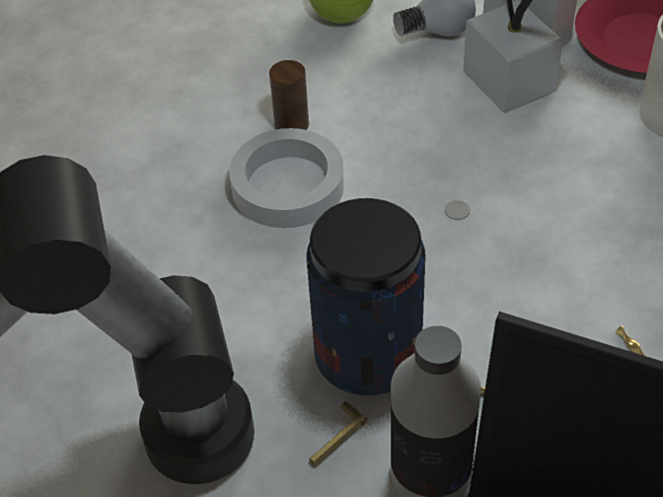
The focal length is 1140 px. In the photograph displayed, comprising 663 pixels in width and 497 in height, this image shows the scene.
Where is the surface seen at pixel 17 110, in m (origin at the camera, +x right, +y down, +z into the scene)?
(-0.317, -0.139, 1.144)

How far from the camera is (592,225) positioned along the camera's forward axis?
39.96 inches

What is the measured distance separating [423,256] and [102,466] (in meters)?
0.295

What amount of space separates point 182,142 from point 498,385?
18.81 inches

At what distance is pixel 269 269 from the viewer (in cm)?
99.6

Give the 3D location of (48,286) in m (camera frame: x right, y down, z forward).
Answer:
(-0.165, 0.022, 0.663)

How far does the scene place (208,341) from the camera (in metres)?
0.761

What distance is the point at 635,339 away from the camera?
933 mm

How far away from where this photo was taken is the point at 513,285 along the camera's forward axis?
97.4 centimetres

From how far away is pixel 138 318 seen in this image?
0.724 metres

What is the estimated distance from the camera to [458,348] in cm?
73.5

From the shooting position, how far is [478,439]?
2.606 feet

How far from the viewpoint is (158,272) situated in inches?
39.30

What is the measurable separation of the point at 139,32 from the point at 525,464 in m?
0.667

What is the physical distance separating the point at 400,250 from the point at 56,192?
25.9cm

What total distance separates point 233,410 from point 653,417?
0.313 metres

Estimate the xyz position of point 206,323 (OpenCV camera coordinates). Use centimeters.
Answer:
(-8.5, 5.1, 77.4)
